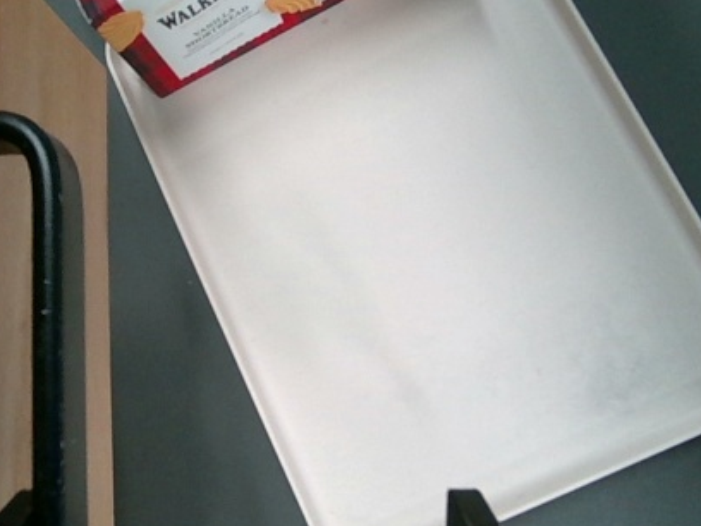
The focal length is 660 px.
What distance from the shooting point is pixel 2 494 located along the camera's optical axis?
0.162 meters

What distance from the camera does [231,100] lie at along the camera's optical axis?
16.50 inches

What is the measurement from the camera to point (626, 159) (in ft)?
1.312

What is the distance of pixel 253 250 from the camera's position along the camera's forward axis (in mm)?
406

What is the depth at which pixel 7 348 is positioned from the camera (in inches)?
6.82

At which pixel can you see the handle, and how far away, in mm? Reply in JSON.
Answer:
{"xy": [50, 375], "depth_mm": 131}

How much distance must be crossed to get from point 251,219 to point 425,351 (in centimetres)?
13.2

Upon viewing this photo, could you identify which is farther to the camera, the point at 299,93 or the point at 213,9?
the point at 299,93

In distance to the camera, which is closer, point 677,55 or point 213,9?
point 213,9

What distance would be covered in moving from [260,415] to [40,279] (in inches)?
10.77

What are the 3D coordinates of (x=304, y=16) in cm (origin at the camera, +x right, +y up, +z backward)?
(-2.9, 15.5, -41.8)

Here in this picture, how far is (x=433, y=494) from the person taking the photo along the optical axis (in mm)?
382

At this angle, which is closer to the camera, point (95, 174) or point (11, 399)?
point (11, 399)

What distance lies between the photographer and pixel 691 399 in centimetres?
38.0

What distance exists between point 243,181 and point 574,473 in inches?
10.14

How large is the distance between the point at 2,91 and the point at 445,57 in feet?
0.940

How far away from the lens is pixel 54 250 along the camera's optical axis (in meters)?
0.139

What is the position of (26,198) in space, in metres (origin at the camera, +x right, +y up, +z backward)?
(-0.099, 0.020, -0.193)
